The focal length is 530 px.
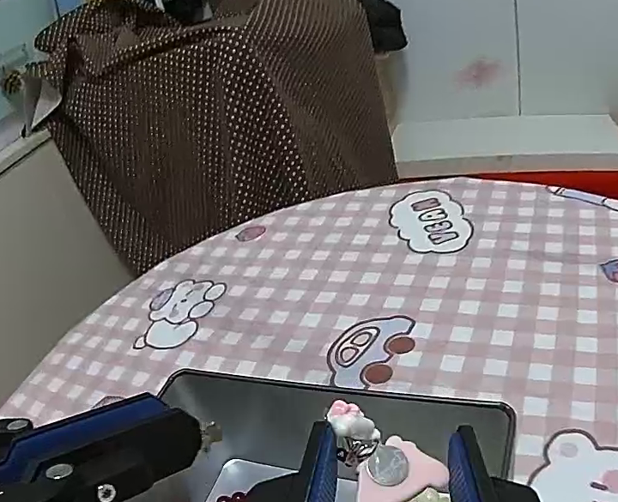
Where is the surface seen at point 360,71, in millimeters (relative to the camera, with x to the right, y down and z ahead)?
(99, -376, 1061)

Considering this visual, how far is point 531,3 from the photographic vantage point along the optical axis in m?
1.23

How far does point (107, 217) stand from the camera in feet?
3.41

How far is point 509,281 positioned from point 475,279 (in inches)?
0.88

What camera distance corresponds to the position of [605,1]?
114.8 cm

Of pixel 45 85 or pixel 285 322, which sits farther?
pixel 45 85

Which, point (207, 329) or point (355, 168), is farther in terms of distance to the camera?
point (355, 168)

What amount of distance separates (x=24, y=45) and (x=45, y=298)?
522 mm

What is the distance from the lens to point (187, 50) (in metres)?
0.79

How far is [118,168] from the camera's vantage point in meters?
0.97

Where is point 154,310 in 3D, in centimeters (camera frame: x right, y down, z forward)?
(-11.9, 4.3, 39.5)

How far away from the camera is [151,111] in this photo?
86.3 cm

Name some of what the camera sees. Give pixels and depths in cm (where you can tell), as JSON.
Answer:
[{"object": "earring", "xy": [391, 475], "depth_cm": 11.7}, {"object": "open metal tin", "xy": [473, 420]}, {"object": "brown dotted cover", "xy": [215, 111], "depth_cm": 80.6}]

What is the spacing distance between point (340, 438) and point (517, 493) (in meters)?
0.05

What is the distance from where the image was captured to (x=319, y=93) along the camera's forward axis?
930 millimetres

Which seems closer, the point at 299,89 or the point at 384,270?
the point at 384,270

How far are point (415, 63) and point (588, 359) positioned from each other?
4.321ft

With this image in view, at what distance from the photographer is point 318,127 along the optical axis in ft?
3.08
